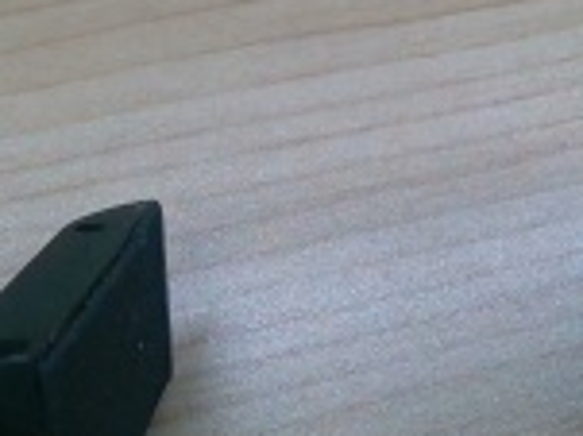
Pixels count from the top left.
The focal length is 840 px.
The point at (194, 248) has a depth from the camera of 5 in.
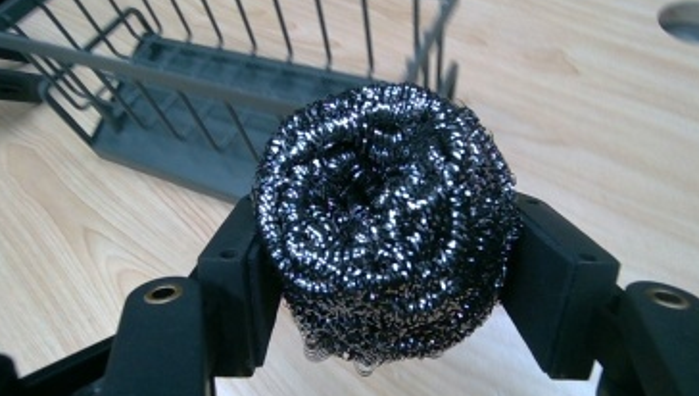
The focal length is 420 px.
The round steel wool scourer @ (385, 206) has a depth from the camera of 3 in.
